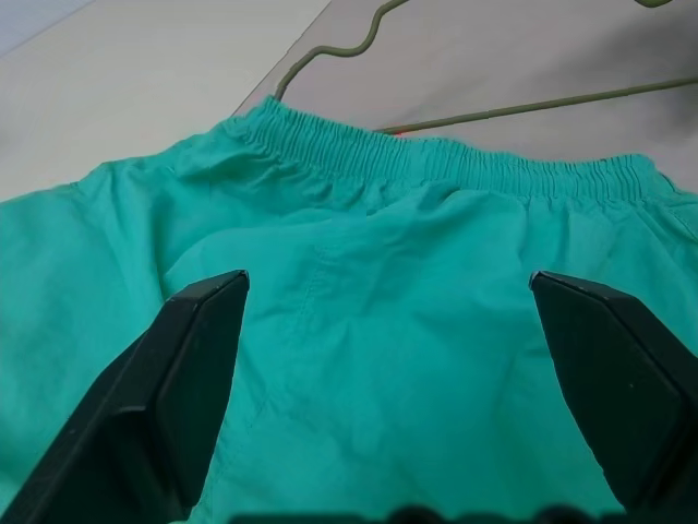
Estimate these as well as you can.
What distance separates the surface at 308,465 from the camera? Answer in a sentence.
The depth at the surface at 308,465 is 16.2 cm.

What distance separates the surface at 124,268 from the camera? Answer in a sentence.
The depth at the surface at 124,268 is 23.4 cm.

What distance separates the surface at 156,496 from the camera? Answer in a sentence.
The depth at the surface at 156,496 is 6.4 cm.

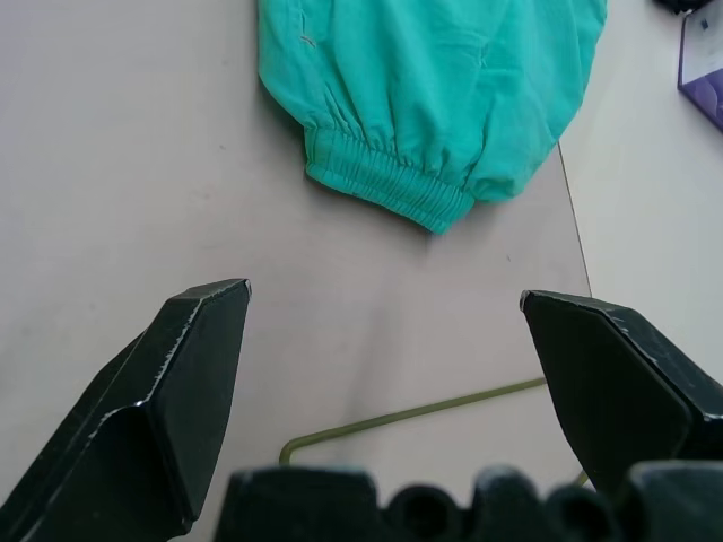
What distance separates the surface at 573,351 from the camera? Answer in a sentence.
The depth at the surface at 573,351 is 8.2 cm.

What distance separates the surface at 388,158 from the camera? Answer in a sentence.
The depth at the surface at 388,158 is 20.1 cm.

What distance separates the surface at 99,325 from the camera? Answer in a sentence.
The depth at the surface at 99,325 is 16.0 cm.

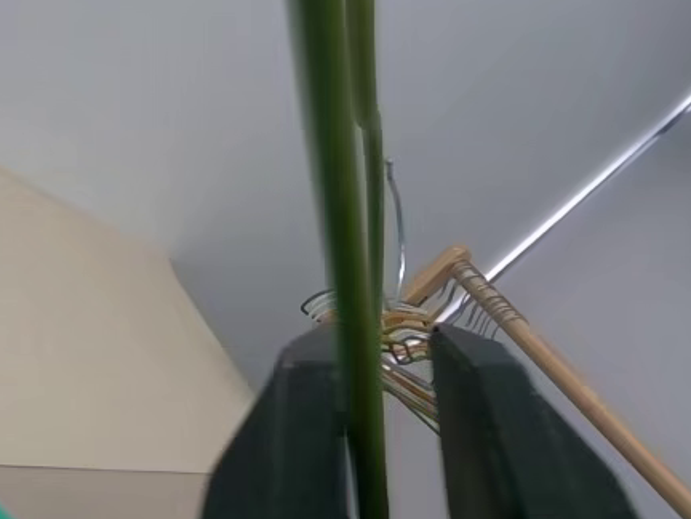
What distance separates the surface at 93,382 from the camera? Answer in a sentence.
The depth at the surface at 93,382 is 49.7 cm.

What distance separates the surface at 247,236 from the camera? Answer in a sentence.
The depth at the surface at 247,236 is 94.3 cm.

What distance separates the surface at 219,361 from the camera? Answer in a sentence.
The depth at the surface at 219,361 is 79.5 cm.

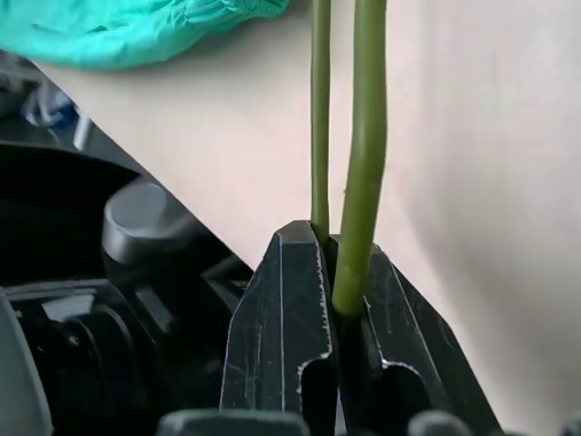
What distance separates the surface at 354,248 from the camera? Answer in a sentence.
The depth at the surface at 354,248 is 6.3 cm.

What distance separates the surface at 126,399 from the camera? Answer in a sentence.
The depth at the surface at 126,399 is 27.6 cm.

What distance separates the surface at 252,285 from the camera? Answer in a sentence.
The depth at the surface at 252,285 is 7.1 cm.

